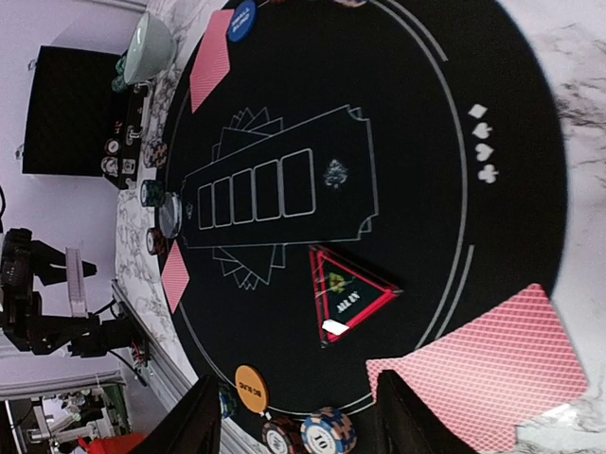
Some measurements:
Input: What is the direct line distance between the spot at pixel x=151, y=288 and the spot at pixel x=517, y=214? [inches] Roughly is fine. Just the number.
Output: 20
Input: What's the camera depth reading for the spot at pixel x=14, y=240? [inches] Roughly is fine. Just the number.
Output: 8
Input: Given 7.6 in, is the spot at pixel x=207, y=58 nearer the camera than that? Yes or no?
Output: no
